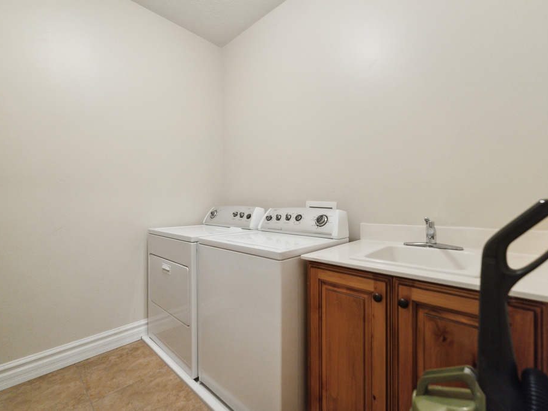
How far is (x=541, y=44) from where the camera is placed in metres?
1.10

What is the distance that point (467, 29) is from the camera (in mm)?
1263

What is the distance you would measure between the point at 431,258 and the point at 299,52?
5.58 ft

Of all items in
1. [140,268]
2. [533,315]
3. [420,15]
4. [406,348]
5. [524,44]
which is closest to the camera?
[533,315]

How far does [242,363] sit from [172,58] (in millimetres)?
2407

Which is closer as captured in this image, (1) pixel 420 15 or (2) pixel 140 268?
(1) pixel 420 15

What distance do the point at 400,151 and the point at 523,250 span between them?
721mm

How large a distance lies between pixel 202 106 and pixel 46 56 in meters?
1.13

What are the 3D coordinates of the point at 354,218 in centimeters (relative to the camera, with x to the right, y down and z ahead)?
(52, 9, 166)

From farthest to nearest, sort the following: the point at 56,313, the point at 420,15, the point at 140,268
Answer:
1. the point at 140,268
2. the point at 56,313
3. the point at 420,15

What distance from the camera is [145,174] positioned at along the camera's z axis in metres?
2.06

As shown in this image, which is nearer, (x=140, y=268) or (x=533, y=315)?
(x=533, y=315)

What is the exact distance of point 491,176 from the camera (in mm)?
1219

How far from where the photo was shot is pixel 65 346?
1.67 m

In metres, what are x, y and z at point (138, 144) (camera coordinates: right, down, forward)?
(-1.08, -0.49, 2.02)

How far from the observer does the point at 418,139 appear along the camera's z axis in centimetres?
142

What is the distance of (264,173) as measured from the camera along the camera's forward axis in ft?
7.31

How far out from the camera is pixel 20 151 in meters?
1.53

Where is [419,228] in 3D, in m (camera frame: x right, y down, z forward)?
(0.79, 0.12, 1.40)

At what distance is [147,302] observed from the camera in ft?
6.75

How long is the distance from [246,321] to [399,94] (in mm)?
1483

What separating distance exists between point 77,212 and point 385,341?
6.46 ft

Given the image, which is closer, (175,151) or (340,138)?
(340,138)
